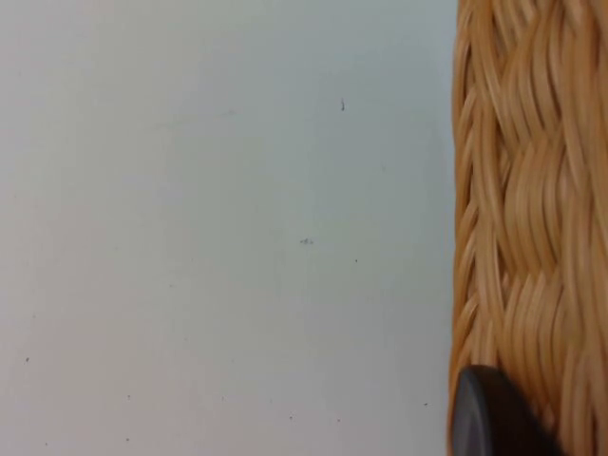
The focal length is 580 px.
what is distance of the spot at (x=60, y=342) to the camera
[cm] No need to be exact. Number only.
22
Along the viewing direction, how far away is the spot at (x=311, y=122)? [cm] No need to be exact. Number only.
25
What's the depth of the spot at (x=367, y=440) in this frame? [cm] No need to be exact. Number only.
23
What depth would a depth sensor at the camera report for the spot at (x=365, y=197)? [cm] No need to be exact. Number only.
25
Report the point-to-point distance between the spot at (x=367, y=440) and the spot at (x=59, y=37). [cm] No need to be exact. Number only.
21
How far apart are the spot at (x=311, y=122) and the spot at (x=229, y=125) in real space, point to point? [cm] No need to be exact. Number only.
4
